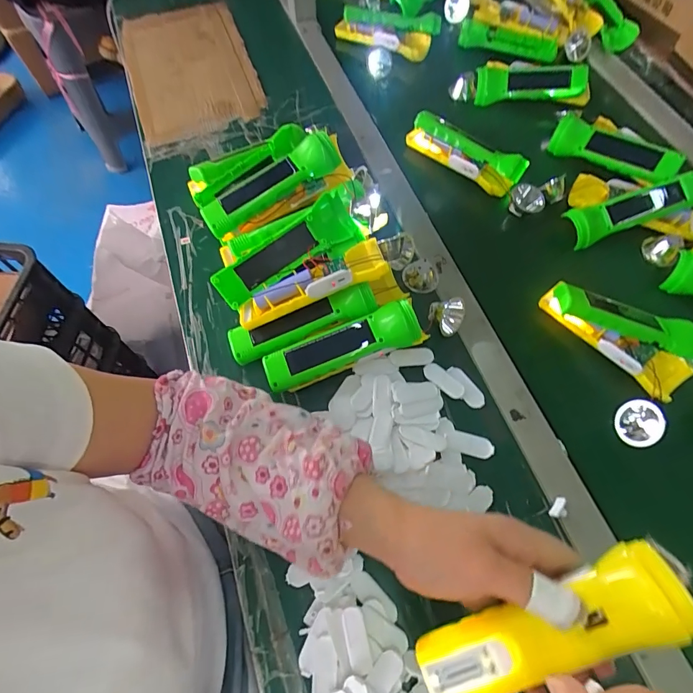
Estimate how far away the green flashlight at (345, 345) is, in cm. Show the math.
Endpoints: (265, 376), (417, 318)
Real size ≈ 16.9 cm
Size in the image = √((417 - 265)² + (376 - 318)²) = 163 px
Focal length ≈ 400 px
Depth = focal length × real size / size in the image = 400 × 16.9 / 163 = 41.5 cm
